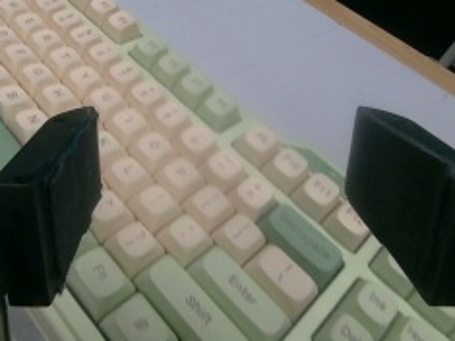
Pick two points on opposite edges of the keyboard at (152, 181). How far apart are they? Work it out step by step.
Physical size: about 14.1 cm
Endpoints: (38, 328), (224, 89)
Size in the image = sqrt((224 - 38)^2 + (328 - 89)^2) = 303 px
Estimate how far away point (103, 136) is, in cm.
19.7
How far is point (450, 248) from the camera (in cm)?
7.2
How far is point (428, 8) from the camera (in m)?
1.53
